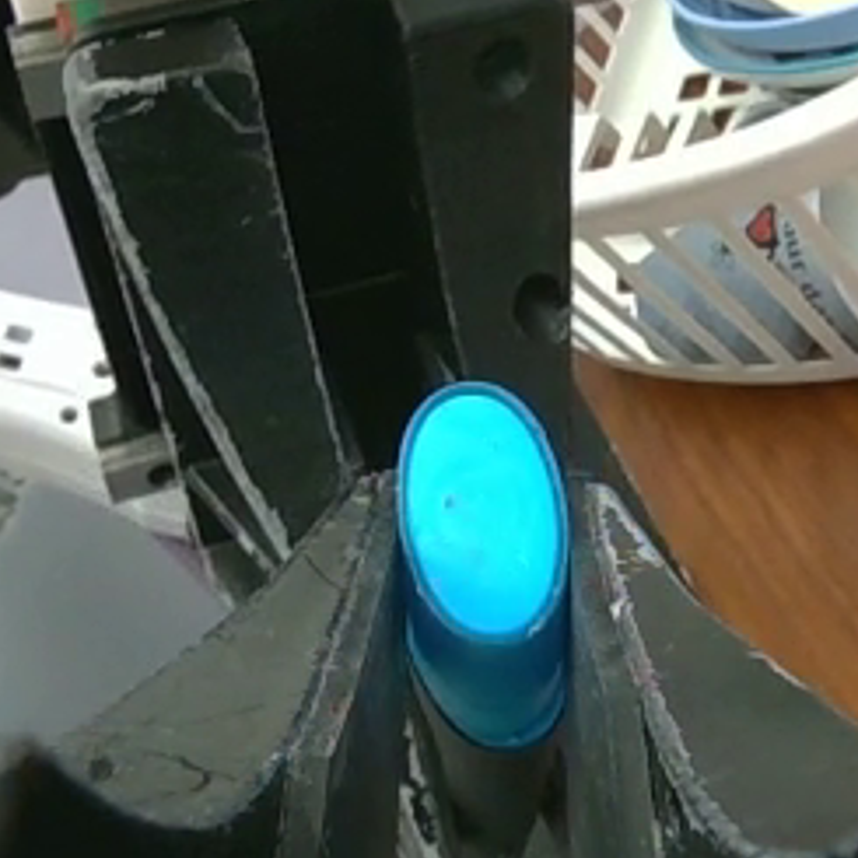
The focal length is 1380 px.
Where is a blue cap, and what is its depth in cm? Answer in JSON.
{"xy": [481, 481], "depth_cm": 12.4}
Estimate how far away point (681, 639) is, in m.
0.10
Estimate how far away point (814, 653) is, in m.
0.45
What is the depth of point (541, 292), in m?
0.18
